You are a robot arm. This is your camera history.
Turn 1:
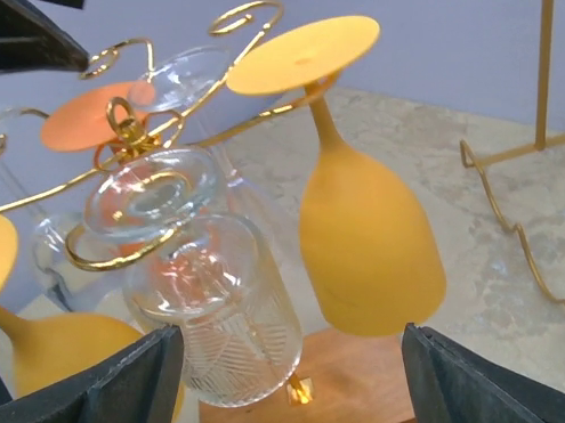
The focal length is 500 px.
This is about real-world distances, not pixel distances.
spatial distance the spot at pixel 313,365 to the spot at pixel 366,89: 21.2 in.
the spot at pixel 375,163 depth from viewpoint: 11.5 in.
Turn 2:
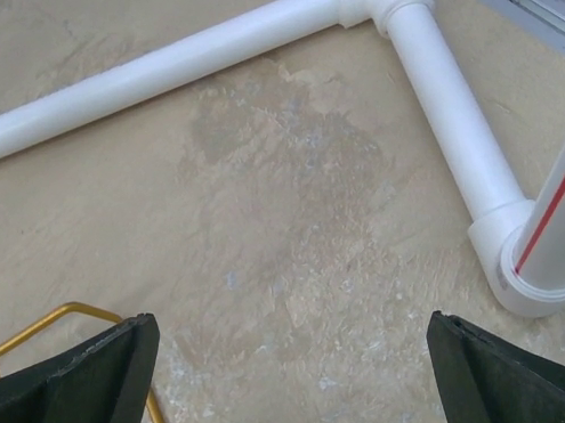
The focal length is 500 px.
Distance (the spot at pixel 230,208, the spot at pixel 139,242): 2.3 in.
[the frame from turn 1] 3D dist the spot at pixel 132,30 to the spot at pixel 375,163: 23.4 in.
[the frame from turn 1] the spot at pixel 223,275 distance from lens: 8.5 in.
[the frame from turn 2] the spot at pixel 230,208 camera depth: 11.3 in.
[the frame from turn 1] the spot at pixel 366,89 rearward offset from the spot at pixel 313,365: 14.8 in.
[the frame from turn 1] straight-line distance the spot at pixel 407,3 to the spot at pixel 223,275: 24.1 in.
